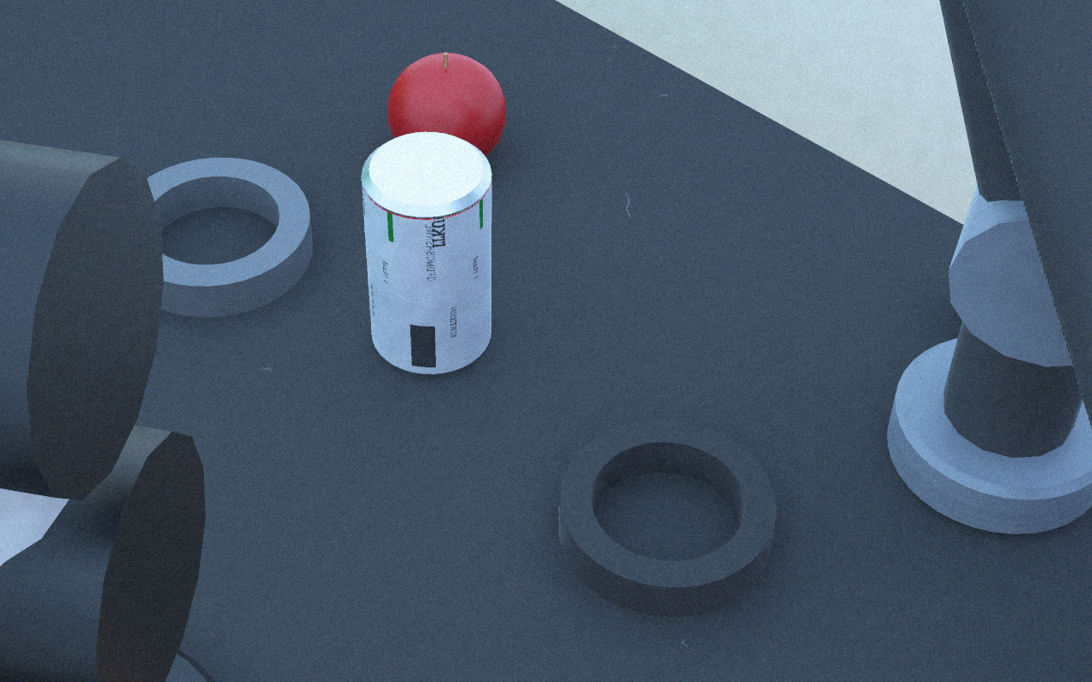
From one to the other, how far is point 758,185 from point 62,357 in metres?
0.630

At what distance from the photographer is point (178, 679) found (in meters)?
0.800

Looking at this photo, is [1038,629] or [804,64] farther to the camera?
[804,64]

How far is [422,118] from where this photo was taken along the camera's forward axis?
41.63 inches

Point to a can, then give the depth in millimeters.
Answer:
(428, 251), 911 millimeters

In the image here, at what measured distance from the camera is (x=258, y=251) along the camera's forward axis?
1012 millimetres

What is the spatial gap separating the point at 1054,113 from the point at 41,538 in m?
0.409

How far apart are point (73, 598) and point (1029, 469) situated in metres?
0.494

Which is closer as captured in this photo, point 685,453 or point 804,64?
point 685,453

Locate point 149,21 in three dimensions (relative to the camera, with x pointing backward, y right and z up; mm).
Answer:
(-1202, -264, 213)

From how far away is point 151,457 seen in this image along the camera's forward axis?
2.084ft

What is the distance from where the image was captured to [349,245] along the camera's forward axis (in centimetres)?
105.2

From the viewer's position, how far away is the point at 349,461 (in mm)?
937

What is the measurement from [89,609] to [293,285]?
43.7cm

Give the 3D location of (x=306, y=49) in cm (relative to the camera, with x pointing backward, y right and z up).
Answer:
(-118.5, -15.7, 19.2)

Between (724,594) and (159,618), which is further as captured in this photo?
(724,594)

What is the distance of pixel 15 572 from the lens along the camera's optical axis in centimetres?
61.0

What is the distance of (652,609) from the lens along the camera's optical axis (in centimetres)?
86.9
